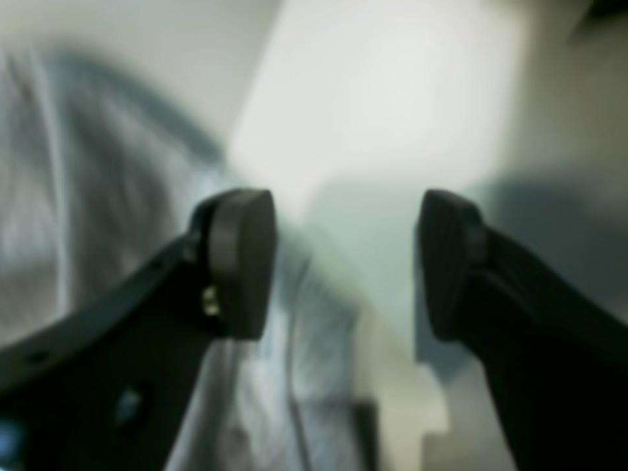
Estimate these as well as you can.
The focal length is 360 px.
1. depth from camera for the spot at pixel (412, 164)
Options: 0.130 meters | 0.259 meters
0.130 meters
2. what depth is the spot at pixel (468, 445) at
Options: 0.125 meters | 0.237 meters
0.125 meters
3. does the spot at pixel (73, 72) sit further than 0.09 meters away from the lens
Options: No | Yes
Yes
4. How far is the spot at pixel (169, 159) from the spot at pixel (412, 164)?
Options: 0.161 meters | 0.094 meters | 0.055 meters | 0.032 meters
0.094 meters
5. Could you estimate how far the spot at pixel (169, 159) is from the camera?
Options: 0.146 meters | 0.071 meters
0.146 meters
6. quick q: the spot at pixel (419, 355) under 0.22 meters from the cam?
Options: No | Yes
Yes
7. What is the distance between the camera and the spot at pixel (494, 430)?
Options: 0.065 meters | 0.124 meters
0.124 meters
